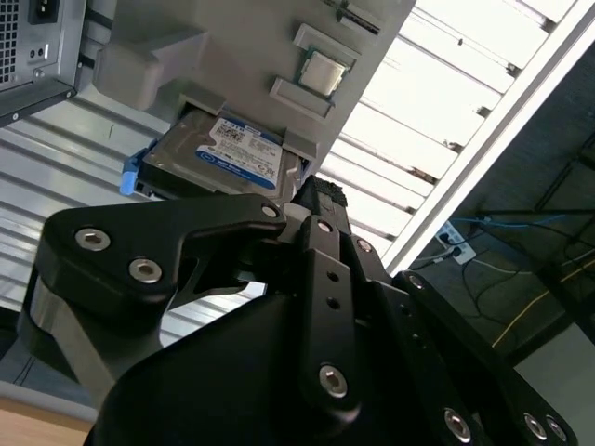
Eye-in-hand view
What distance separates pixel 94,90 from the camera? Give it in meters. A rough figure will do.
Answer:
Maybe 0.34 m.
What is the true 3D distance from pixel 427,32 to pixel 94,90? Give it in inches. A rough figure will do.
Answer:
About 12 in.
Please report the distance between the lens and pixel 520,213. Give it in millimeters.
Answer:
The camera is 1248 mm from pixel 520,213.
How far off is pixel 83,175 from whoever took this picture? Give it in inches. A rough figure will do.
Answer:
Maybe 15 in.
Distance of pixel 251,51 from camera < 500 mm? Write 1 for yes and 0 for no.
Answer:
1
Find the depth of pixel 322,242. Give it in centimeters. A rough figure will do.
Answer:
Roughly 12 cm from the viewpoint.
